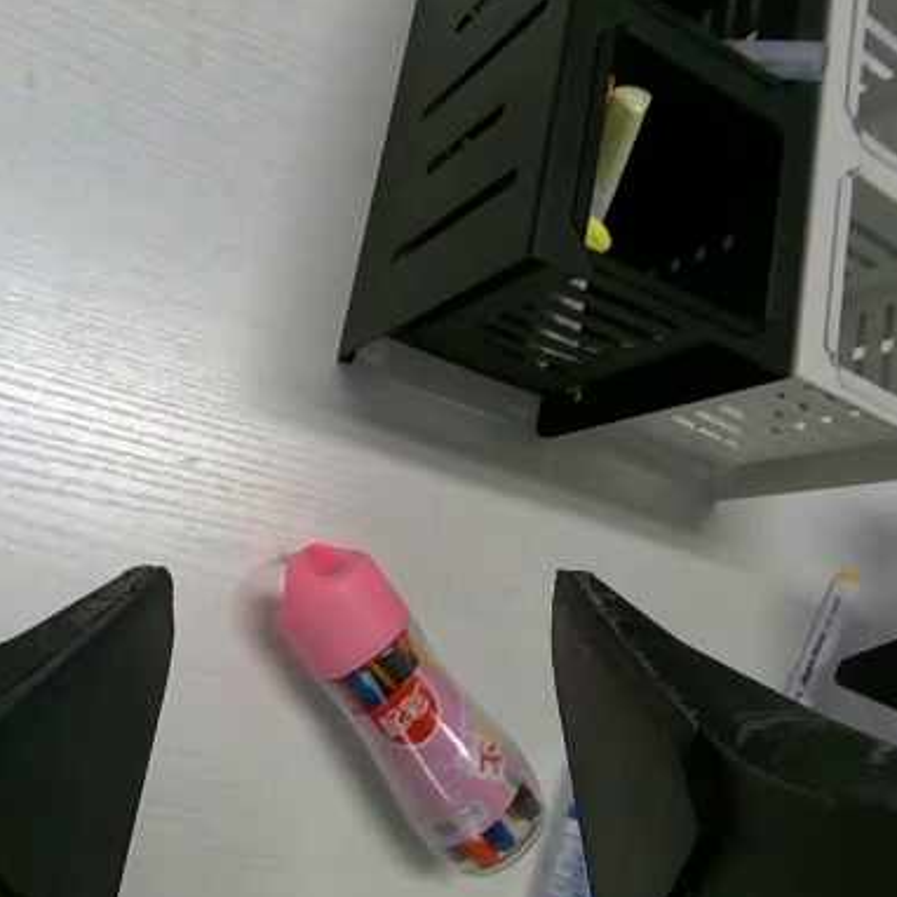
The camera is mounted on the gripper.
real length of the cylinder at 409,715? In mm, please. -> Around 138 mm
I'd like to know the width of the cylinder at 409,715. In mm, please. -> Around 38 mm
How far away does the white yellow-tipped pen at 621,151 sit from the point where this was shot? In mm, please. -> Around 296 mm
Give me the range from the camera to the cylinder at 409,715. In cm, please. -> Around 32.0 cm
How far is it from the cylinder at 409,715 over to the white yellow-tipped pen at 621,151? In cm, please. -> Around 20.0 cm
